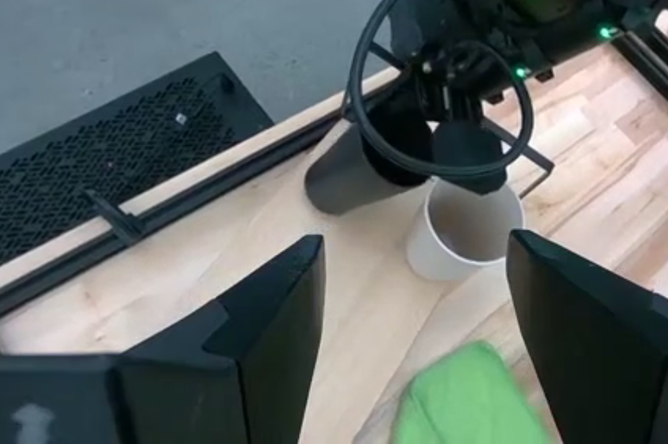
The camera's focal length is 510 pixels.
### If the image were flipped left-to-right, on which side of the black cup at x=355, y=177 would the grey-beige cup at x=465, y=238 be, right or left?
left

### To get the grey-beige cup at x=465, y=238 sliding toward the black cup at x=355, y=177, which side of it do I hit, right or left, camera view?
right

